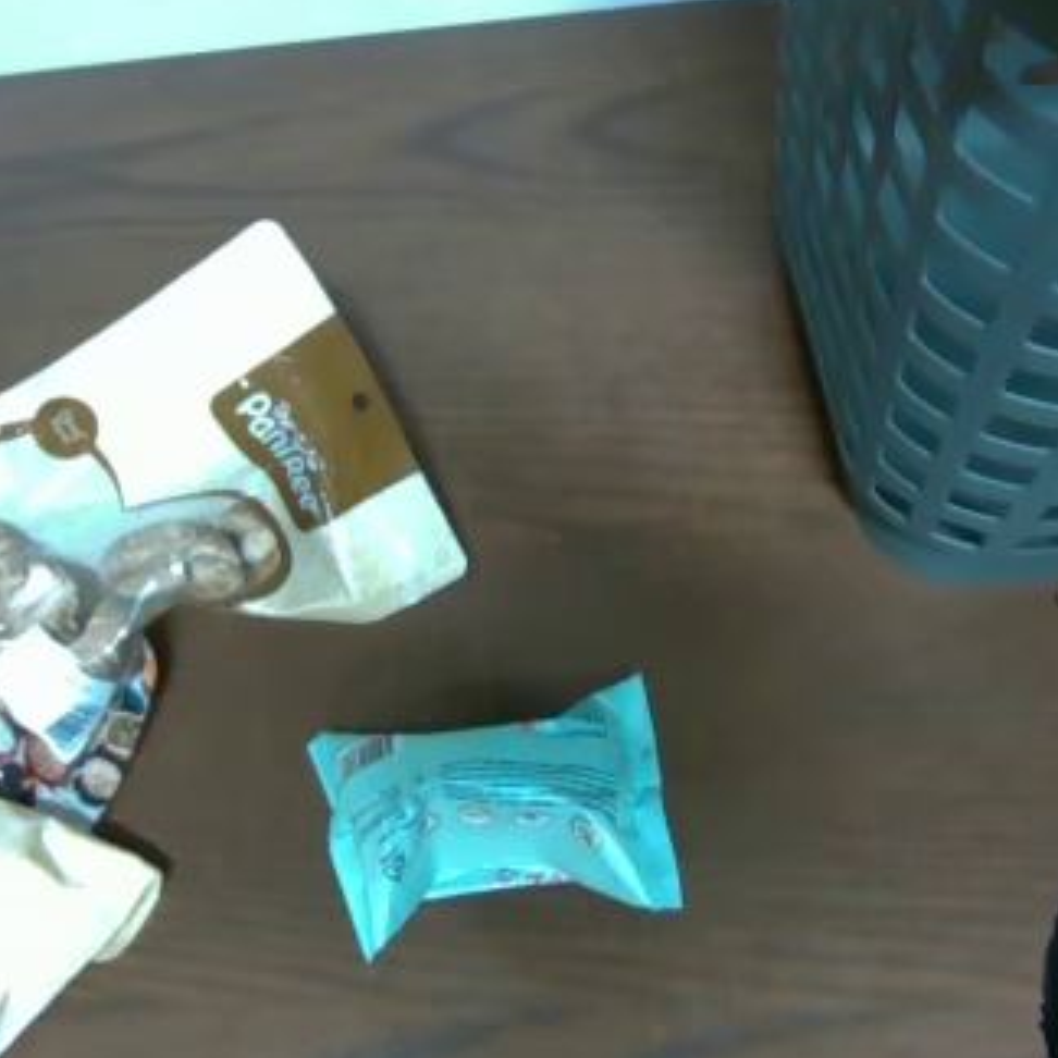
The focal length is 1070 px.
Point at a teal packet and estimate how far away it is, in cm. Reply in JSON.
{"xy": [488, 808], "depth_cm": 34.6}
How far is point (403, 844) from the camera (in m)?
0.347
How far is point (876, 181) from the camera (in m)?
0.297
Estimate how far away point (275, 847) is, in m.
0.393
